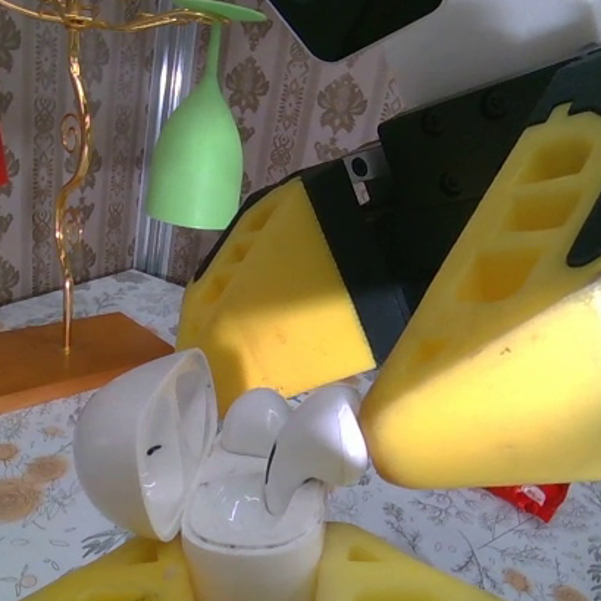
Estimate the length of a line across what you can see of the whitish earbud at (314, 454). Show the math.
Real size ≈ 1.2 cm
Edges: (295, 410), (327, 484)
Apparent size = √((327 - 295)² + (484 - 410)²) = 81 px
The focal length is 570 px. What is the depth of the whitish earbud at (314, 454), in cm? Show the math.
Distance from the camera = focal length × real size / apparent size = 570 × 1.2 / 81 = 8.4 cm
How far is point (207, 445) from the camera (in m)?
0.098
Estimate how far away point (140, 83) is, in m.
0.800
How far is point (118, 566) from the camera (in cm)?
7.6
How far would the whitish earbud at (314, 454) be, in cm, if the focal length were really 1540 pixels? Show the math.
Distance from the camera = focal length × real size / apparent size = 1540 × 1.2 / 81 = 22.8 cm
